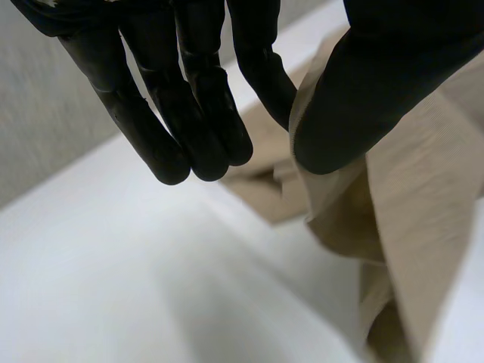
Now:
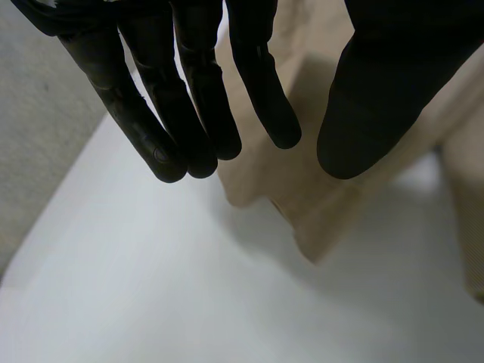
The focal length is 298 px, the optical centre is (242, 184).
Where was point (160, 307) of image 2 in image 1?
[107, 314]
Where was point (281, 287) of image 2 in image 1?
[197, 321]
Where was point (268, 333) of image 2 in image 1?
[179, 347]
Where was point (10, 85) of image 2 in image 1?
[38, 97]
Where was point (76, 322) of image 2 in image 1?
[26, 310]
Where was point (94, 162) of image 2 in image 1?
[81, 181]
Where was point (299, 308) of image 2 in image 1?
[203, 336]
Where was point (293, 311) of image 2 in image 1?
[199, 337]
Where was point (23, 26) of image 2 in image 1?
[72, 61]
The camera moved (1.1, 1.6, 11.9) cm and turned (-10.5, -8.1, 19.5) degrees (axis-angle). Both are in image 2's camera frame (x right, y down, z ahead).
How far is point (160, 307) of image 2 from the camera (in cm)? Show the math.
In image 1: (107, 314)
Lens distortion: small
With the camera's turn undone = (107, 314) rotated by (10.5, 8.1, -19.5) degrees = (198, 276)
Parallax in x = 198 − 160 = 38 px
Pixels from centre = 198 − 242 = -44 px
Depth = (focal length × move right − pixels from centre × move ahead) / parallax = (298 × 1.1 − (-44) × 11.9) / 38 = (327.8 − (-523.6)) / 38 = 851.4 / 38 = 22.4 cm
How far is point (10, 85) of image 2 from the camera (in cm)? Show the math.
In image 1: (38, 97)
Lens distortion: small
With the camera's turn undone = (38, 97) rotated by (10.5, 8.1, -19.5) degrees = (61, 111)
Parallax in x = 61 − 10 = 51 px
Pixels from centre = 61 − 242 = -181 px
Depth = (focal length × move right − pixels from centre × move ahead) / parallax = (298 × 1.1 − (-181) × 11.9) / 51 = (327.8 − (-2153.9)) / 51 = 2481.7 / 51 = 48.7 cm
